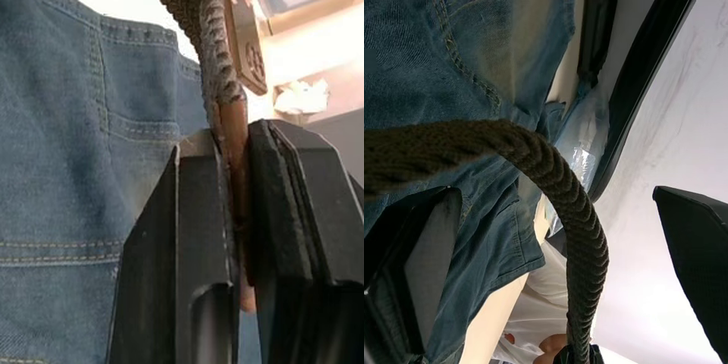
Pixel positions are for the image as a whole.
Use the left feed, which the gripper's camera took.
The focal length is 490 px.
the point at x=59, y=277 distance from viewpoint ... 24.2 cm
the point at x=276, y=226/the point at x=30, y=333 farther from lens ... The point at x=30, y=333
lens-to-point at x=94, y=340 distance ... 25.4 cm
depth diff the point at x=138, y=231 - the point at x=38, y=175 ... -17.6 cm
